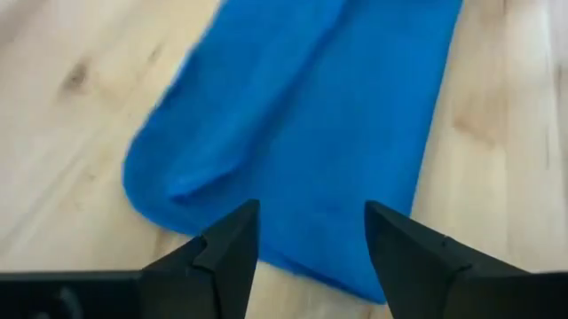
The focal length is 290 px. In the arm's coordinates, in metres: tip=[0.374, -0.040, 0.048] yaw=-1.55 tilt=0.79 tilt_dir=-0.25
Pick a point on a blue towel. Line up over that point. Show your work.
Blue towel: at (287, 125)
Going straight down, the gripper lands at: (288, 229)
Gap right in the picture ~ -0.002 m
Gap up in the picture ~ 0.056 m
Picture right, in the arm's axes = (cos(yaw), sin(yaw)) = (cos(-1.55), sin(-1.55)) = (0.021, -1.000)
Picture up, in the arm's axes = (-sin(yaw), cos(yaw)) = (1.000, 0.021)
Move = gap right * picture right + gap up * picture up = -0.002 * (0.021, -1.000) + 0.056 * (1.000, 0.021) = (0.056, 0.003) m
New position = tip + move = (0.374, -0.040) + (0.056, 0.003) = (0.430, -0.037) m
Length of the move = sqrt(0.056**2 + 0.003**2) = 0.056 m
Lined up already (within 0.02 m)? 0.056 >= 0.02, so no
